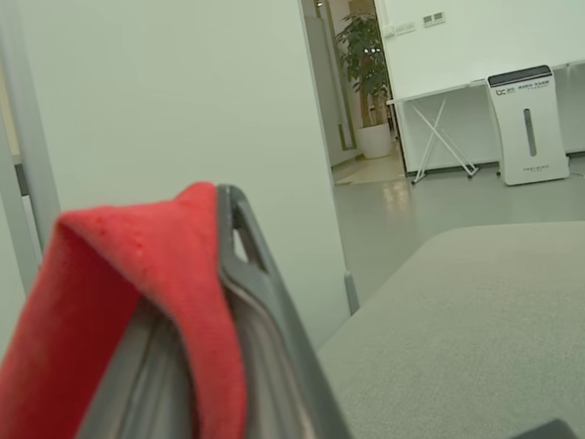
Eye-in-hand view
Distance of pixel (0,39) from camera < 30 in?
Yes.

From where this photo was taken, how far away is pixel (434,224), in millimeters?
2763 mm.

